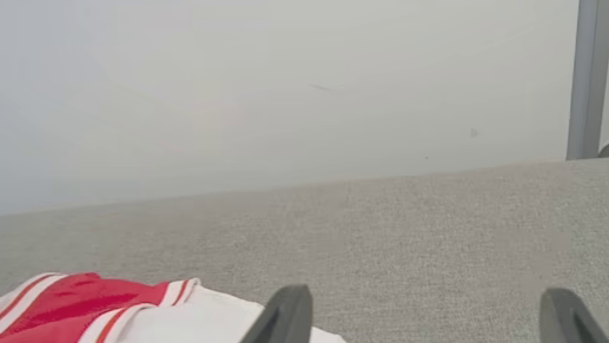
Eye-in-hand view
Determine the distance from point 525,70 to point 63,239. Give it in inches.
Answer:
16.4 in or so.
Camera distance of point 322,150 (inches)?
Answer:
I'd estimate 23.8 in.
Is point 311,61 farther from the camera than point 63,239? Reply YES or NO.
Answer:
YES
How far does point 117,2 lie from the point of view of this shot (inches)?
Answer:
Looks like 21.8 in.
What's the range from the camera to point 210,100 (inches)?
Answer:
It's about 23.3 in away.
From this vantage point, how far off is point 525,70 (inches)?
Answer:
21.3 in, roughly.
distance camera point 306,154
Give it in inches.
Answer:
24.0 in or so.
